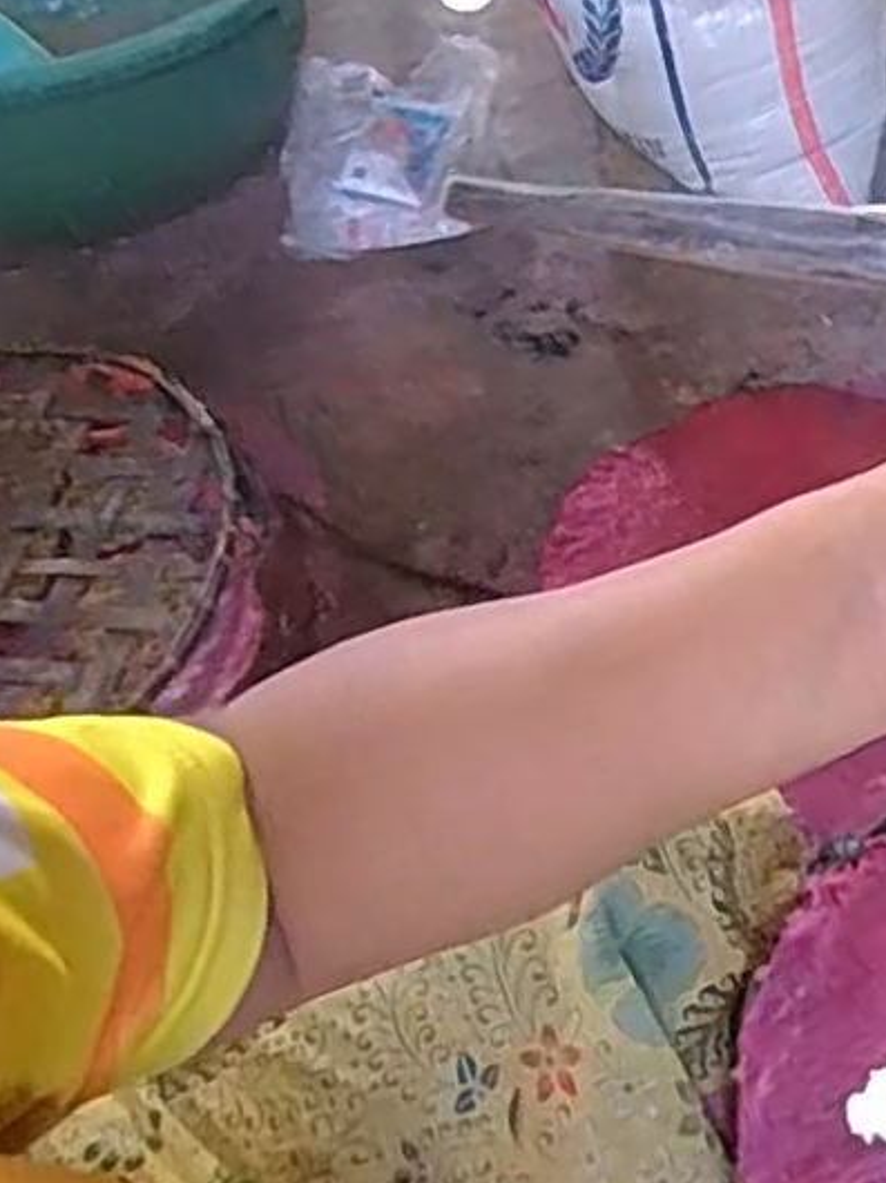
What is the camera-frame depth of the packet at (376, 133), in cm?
115.5
